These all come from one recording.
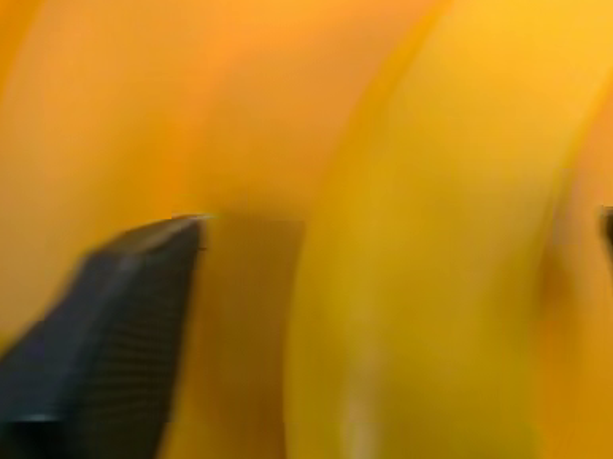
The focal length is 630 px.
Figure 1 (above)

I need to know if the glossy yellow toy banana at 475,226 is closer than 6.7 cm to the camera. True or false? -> False.
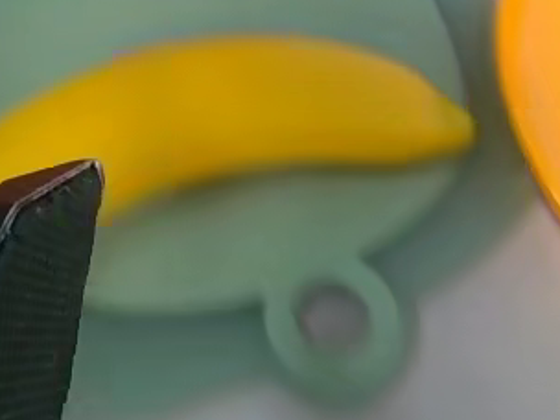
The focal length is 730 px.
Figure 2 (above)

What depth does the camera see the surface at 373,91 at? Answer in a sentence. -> The depth is 18.7 cm.
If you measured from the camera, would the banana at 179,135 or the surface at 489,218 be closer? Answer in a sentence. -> That's the banana at 179,135.
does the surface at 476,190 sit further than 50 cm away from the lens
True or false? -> False.
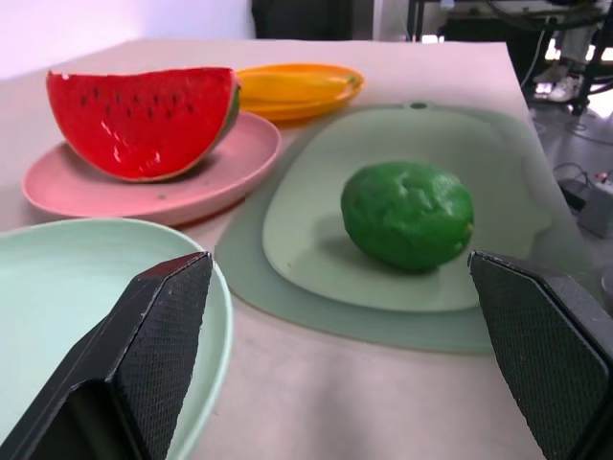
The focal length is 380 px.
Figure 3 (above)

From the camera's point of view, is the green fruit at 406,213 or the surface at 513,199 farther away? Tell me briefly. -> the surface at 513,199
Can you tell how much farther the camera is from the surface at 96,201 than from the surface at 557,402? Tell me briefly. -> Close to 20.8 cm.
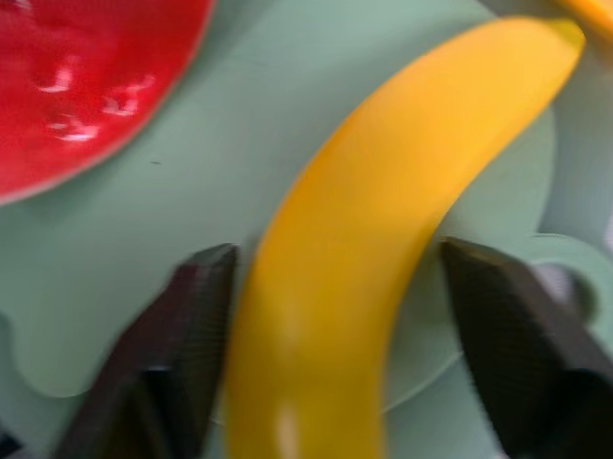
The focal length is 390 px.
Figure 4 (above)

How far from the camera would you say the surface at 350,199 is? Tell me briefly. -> Depth: 8.7 cm.
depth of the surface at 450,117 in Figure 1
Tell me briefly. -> Roughly 9.2 cm from the viewpoint.
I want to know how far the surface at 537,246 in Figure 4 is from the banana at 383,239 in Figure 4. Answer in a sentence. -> My estimate is 4.4 cm.
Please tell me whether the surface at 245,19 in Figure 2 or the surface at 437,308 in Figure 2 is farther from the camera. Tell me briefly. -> The surface at 245,19 in Figure 2, I'd say.
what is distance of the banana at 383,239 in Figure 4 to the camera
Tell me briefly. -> Close to 8.6 cm.
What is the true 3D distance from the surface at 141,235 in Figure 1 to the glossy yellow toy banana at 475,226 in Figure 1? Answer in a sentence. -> I'd say 4.6 cm.
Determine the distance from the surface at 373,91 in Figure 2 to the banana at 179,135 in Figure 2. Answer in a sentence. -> I'd say 5.3 cm.
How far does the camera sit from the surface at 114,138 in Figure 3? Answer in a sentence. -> Its depth is about 29.0 cm.
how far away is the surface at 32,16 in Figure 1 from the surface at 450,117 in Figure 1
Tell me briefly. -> approx 7.0 cm
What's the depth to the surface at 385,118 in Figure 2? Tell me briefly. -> Around 18.8 cm.
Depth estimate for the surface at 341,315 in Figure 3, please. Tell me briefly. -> Estimated at 18.1 cm.
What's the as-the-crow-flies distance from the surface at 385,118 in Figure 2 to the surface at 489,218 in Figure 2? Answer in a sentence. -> I get 4.2 cm.
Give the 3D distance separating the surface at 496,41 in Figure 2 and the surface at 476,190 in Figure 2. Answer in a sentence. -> That's roughly 4.7 cm.
